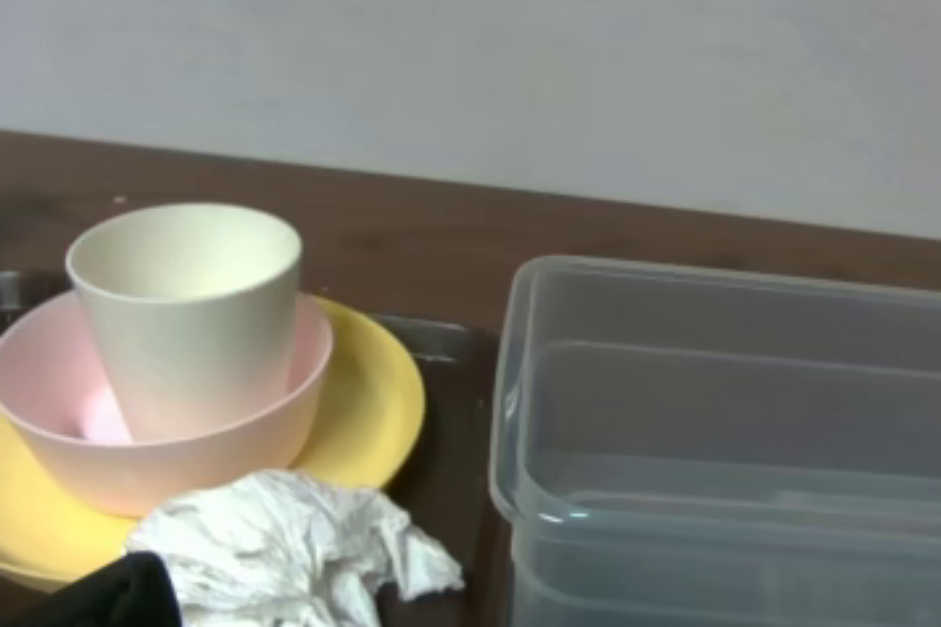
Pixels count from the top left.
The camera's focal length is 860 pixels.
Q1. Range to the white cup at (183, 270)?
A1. 12.4 inches

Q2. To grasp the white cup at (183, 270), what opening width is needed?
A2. 2.8 inches

